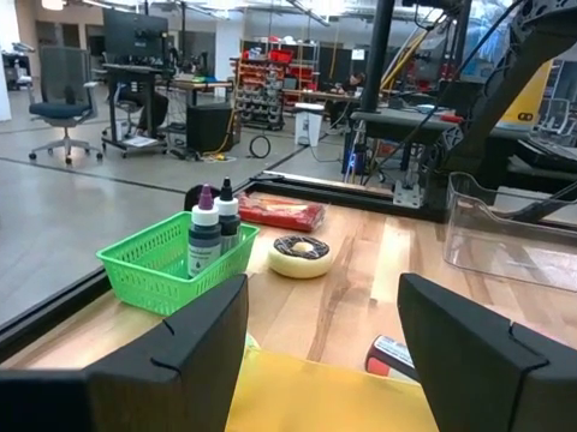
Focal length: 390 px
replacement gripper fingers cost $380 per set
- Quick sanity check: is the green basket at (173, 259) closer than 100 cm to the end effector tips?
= Yes
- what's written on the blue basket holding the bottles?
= the basket is green, and no writing is visible on it
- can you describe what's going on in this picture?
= a gripper with two dark fingers is over a wooden tabletop that has a bright basket holding two bottles, a donut-looking item and a red package on it. behind the table is a big workshop-like space with office chairs, desks, a monitor and shelves of bins.
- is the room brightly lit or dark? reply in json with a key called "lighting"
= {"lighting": "bright"}
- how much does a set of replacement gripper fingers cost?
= $380
